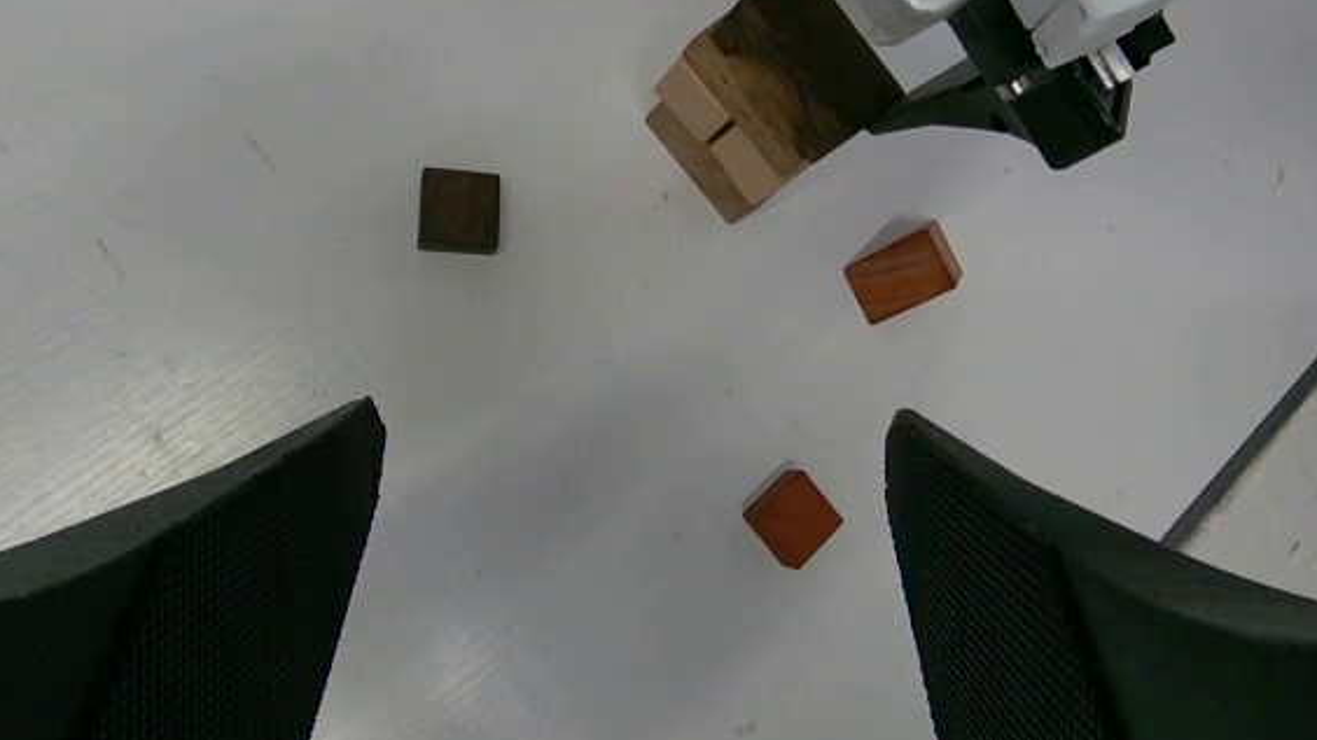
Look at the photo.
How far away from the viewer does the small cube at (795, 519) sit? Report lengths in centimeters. 37.8
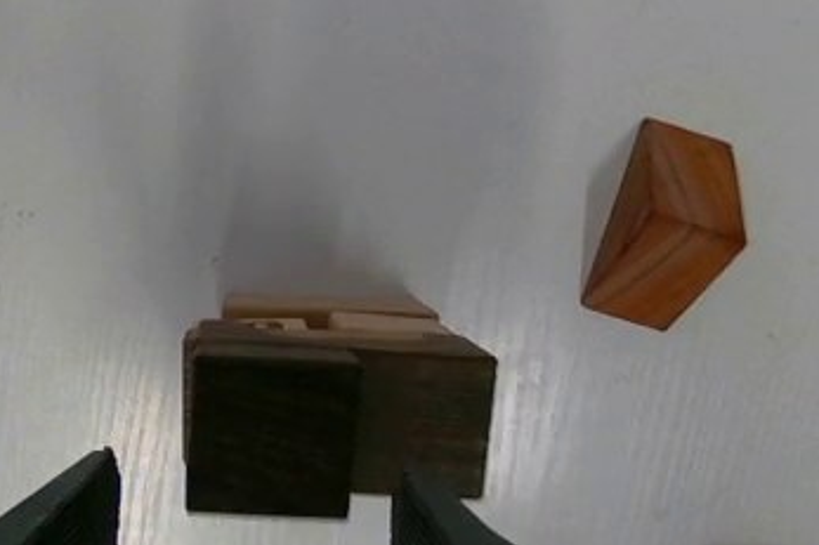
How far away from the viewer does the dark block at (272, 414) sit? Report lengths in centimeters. 16.5
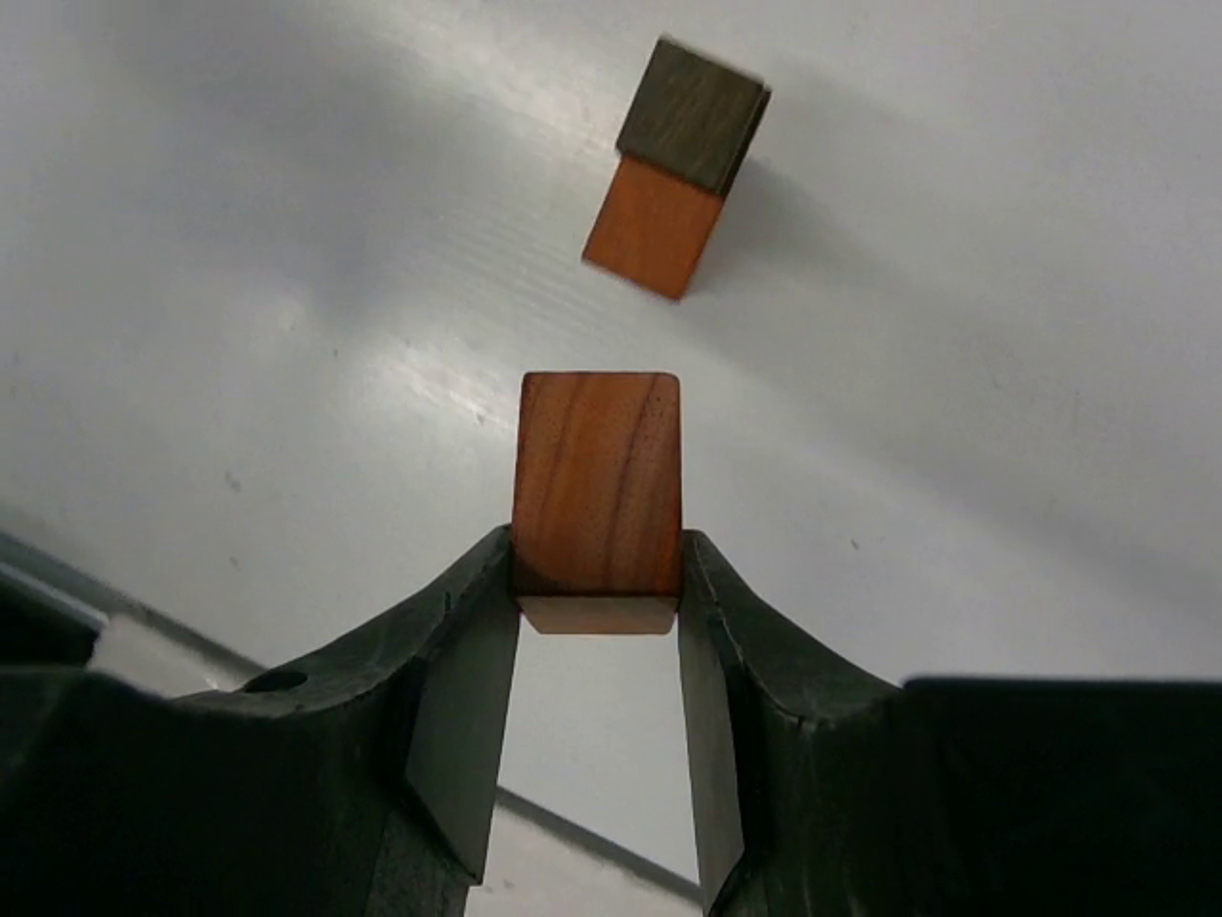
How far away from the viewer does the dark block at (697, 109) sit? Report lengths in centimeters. 19.4
